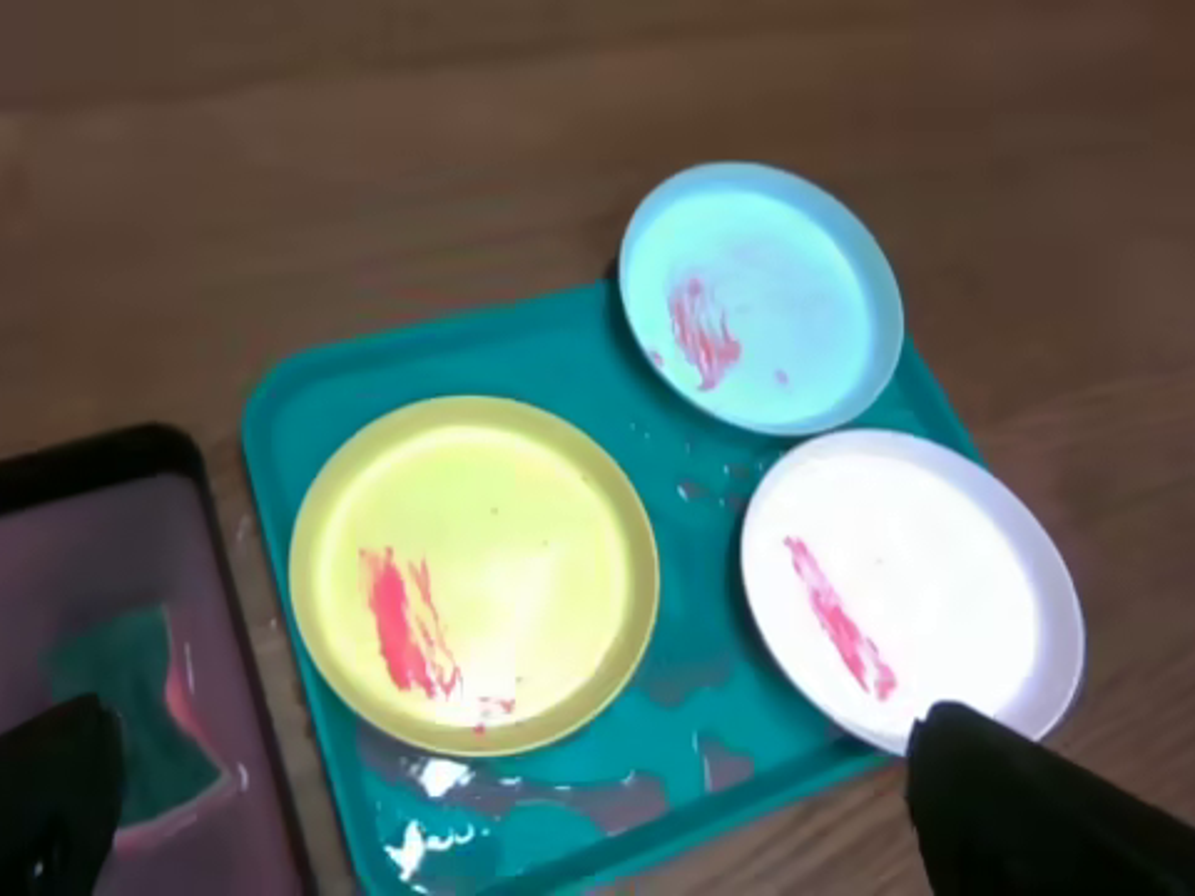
Q1. What's the length of the vector from the sponge near 108,663 to the wet tray near 710,745? In mm, please.
A1. 291mm

Q2. Edge to edge, how wide is the yellow-green plate? In mm, please.
A2. 187mm

Q3. Which one is more distant from the lens: the wet tray or the sponge?
A3. the wet tray

Q4. Guess how far the yellow-green plate is from the lens. In mm, please.
A4. 428mm

